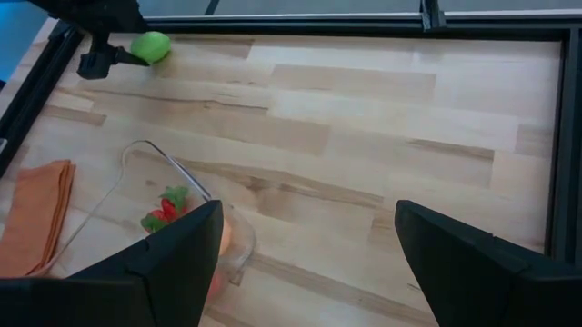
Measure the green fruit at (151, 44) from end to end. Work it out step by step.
Actual size: about 5.3 cm
Edge pixels: (144, 59), (158, 31)
Size in the image = sqrt((158 - 144)^2 + (59 - 31)^2) = 31 px
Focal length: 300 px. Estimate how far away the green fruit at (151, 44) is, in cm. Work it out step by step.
Depth = focal length * actual size / size in the image = 300 * 5.3 / 31 = 51.3 cm
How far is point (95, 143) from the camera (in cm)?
51.7
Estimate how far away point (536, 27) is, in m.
0.320
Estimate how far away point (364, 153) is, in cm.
35.4
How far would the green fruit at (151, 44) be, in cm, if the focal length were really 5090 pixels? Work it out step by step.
Depth = focal length * actual size / size in the image = 5090 * 5.3 / 31 = 870.2 cm
